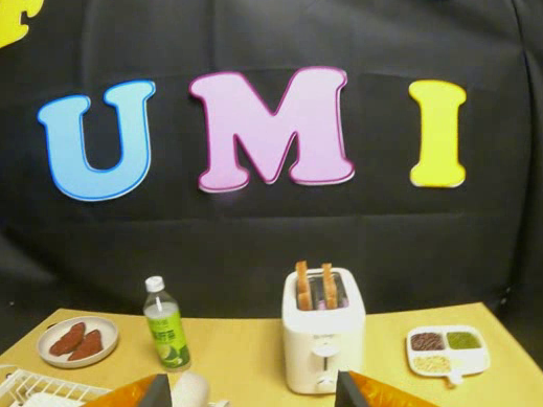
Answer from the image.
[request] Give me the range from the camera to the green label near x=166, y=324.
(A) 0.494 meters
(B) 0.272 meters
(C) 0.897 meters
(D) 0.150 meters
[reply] A
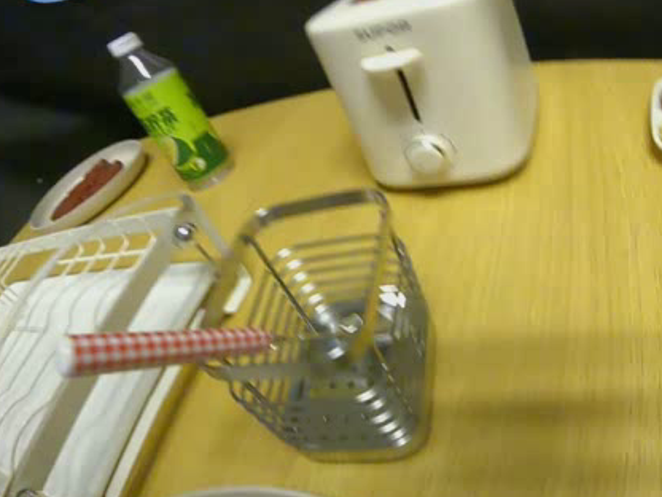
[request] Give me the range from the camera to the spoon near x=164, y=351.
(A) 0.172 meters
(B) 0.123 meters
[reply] A
